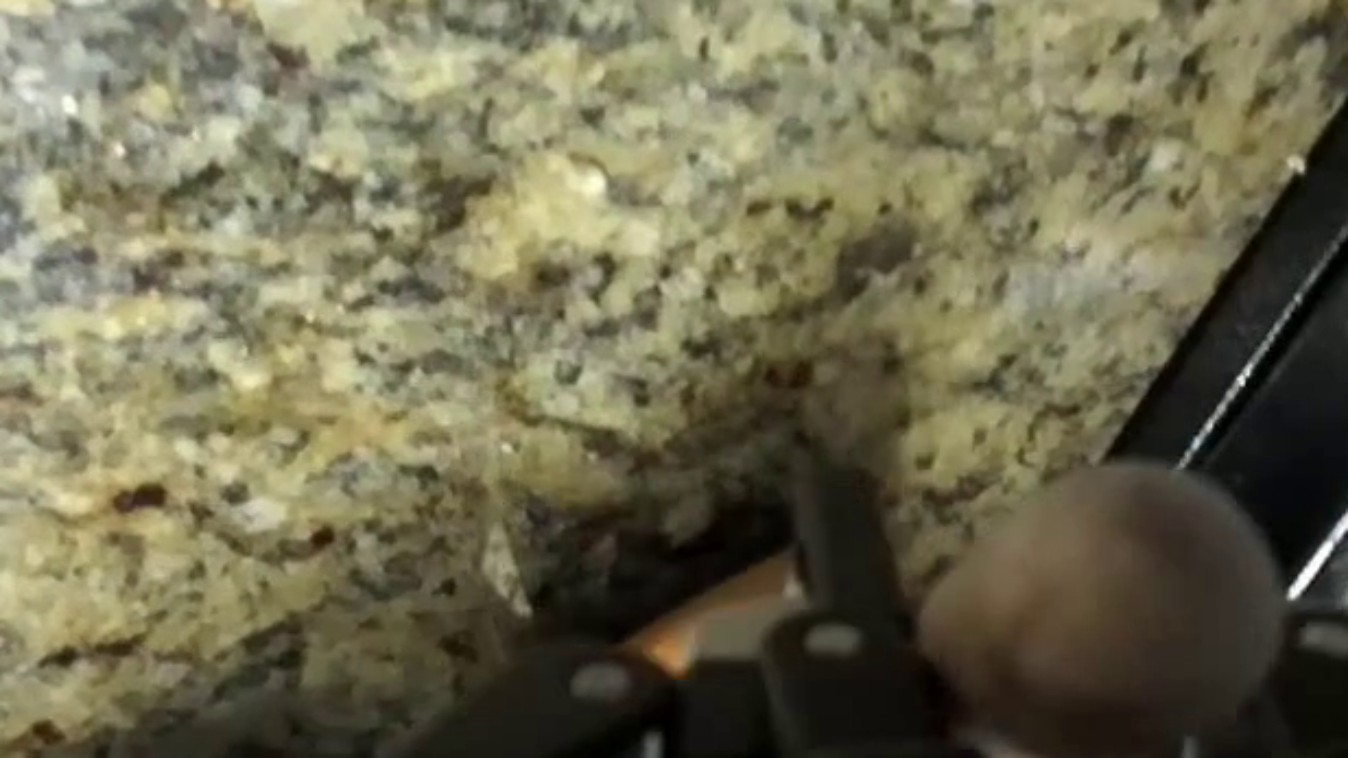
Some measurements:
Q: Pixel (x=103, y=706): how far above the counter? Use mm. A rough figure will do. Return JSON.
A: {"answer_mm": 0}
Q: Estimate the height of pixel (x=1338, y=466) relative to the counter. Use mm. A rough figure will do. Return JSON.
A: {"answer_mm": 48}
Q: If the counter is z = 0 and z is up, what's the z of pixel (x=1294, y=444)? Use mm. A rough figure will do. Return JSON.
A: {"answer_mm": 38}
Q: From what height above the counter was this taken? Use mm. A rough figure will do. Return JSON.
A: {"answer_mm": 231}
